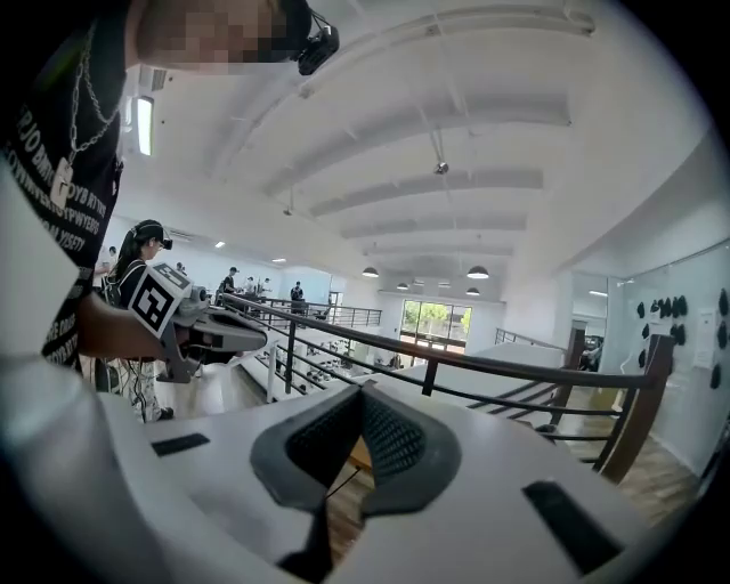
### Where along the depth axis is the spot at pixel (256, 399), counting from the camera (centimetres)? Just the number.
161.4

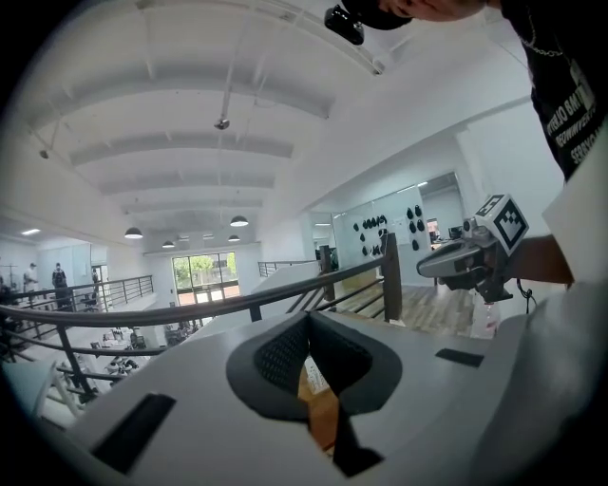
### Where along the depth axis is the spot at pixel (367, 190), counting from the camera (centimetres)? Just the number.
308.0

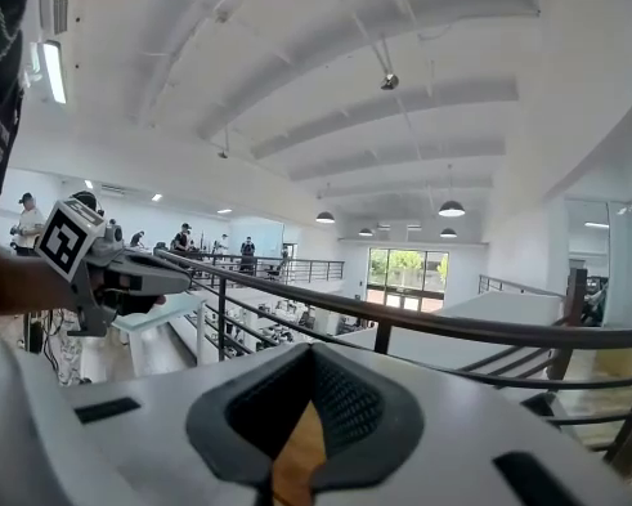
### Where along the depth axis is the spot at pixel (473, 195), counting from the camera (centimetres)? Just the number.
473.6

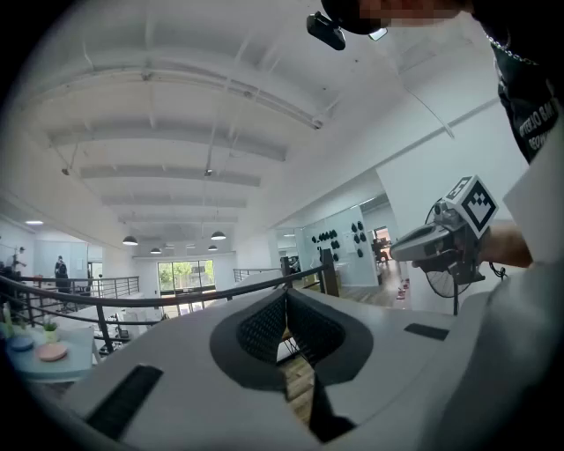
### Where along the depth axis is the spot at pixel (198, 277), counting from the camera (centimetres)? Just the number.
609.8

